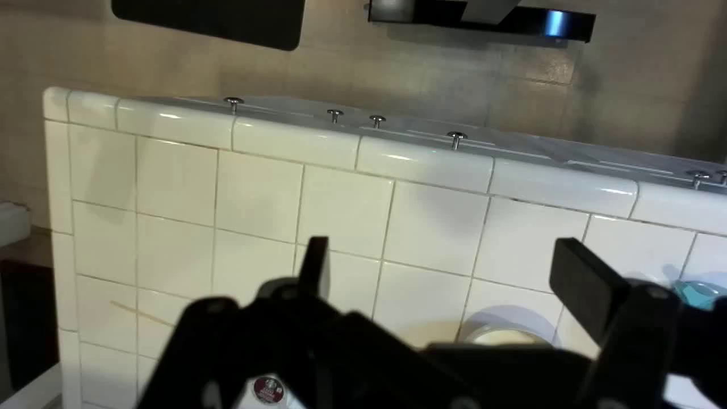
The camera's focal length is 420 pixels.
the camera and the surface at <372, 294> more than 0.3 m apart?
yes
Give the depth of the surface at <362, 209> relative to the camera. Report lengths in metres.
0.51 m
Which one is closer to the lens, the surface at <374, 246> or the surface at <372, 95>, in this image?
the surface at <374, 246>
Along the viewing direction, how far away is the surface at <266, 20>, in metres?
0.55 m
